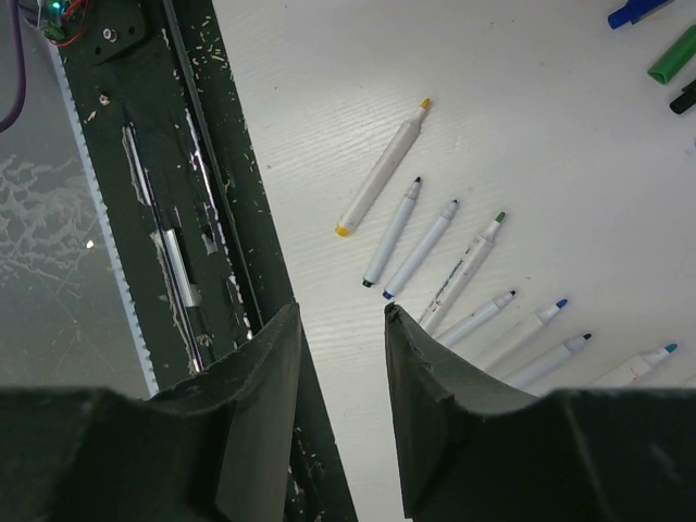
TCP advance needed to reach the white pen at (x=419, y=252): 11 cm.
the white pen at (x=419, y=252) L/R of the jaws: Right.
